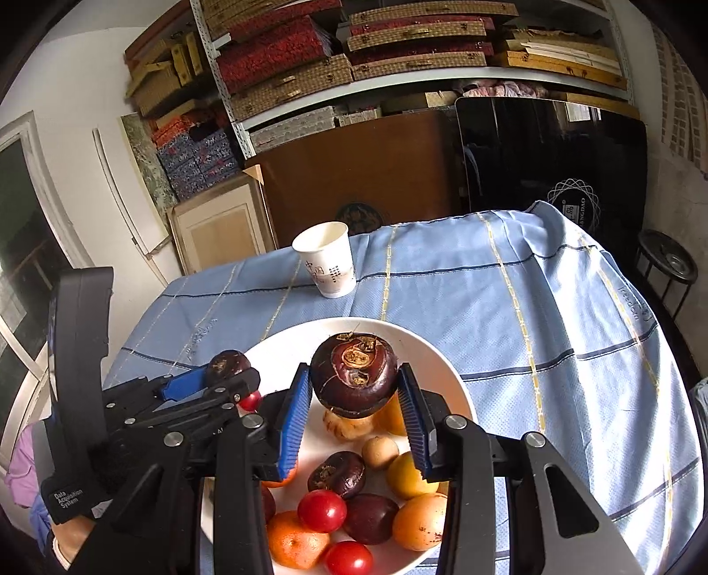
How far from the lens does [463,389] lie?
0.613 feet

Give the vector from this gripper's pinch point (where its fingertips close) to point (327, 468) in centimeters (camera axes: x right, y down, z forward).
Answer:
(-2.2, 8.4, 4.1)

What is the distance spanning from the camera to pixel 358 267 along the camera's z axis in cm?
39.5

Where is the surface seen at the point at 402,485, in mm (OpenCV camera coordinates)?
(30, 118, 145)

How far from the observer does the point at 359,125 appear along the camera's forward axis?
91.8 cm

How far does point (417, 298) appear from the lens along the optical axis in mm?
326

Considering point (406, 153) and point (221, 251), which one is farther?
point (221, 251)

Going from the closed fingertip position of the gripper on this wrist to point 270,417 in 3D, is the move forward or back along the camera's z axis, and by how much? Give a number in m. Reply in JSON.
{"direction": "back", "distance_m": 0.048}

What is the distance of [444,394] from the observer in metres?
0.200

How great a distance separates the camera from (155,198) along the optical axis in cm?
115.9

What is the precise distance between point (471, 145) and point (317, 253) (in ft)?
2.801

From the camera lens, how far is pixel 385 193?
1073 mm

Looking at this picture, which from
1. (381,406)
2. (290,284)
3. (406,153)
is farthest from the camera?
(406,153)

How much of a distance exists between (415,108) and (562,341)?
1.073 metres

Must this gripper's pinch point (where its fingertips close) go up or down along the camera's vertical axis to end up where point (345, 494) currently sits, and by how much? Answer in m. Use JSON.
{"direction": "down", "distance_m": 0.093}

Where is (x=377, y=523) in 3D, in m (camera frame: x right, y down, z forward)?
(0.013, 0.137, 0.127)

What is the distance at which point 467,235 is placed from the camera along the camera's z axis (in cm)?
38.4

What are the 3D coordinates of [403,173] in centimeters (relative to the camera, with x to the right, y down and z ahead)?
(19.1, -51.8, 100.4)

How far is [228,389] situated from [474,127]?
1045 millimetres

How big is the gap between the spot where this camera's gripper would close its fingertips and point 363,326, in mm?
141

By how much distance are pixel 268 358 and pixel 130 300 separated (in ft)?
4.337

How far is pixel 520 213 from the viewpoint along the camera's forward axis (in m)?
0.399

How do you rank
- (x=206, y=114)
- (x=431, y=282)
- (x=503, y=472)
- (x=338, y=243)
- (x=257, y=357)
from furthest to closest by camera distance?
(x=206, y=114) > (x=431, y=282) > (x=338, y=243) > (x=257, y=357) > (x=503, y=472)

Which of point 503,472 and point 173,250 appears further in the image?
point 173,250

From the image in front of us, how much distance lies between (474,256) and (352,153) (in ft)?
2.790

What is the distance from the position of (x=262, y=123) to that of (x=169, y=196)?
0.772 m

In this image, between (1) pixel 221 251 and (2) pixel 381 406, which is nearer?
(2) pixel 381 406
